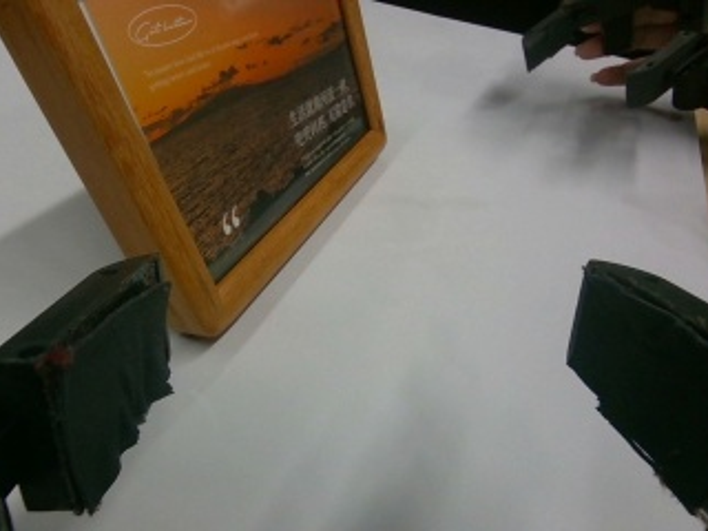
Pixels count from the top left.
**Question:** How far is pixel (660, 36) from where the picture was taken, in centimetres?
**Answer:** Approximately 34.0 cm.

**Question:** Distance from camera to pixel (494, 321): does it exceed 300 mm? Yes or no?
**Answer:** No.

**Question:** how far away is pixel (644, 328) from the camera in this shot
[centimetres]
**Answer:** Approximately 7.8 cm.

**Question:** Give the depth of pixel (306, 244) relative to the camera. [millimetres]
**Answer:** Approximately 217 mm.

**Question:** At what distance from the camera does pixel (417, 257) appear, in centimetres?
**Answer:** Approximately 22.0 cm.

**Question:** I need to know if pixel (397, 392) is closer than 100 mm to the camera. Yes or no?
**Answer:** No.

